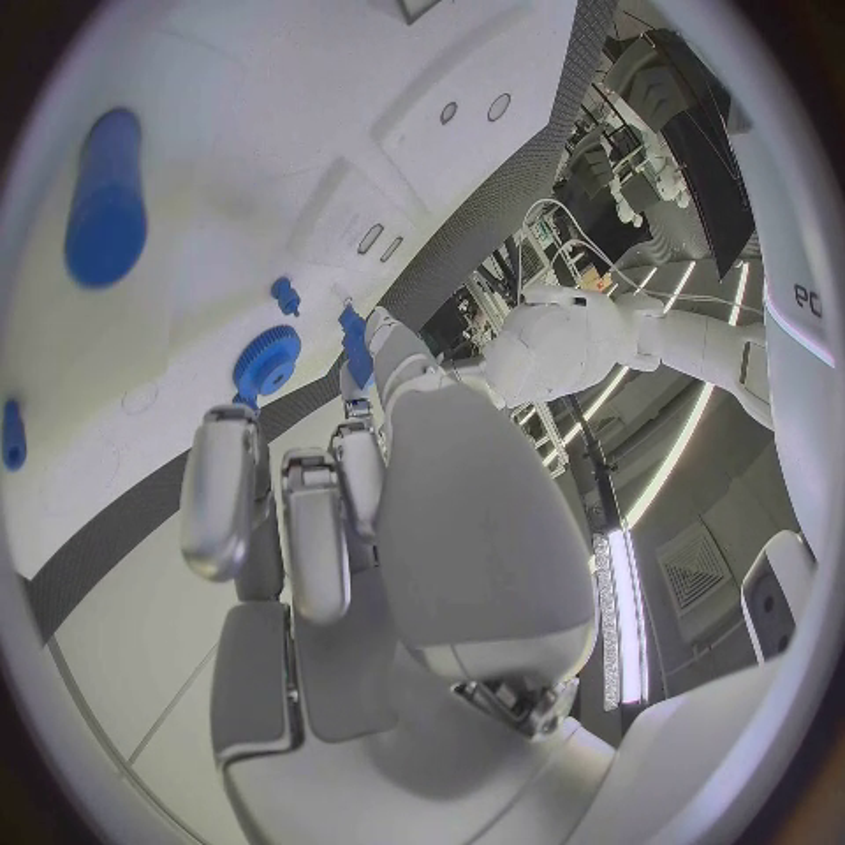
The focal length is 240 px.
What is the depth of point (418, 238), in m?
0.214
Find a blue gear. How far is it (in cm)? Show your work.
Position in the image: (266, 365)
Opposite edges: (236, 394), (296, 334)
Size in pixels = sqrt((296 - 236)^2 + (394 - 334)^2) = 85 px
Physical size: about 6.1 cm
Distance from the camera = focal length * physical size / size in pixels = 240 * 6.1 / 85 = 17.2 cm
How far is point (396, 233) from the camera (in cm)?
17.4
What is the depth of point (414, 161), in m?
0.116
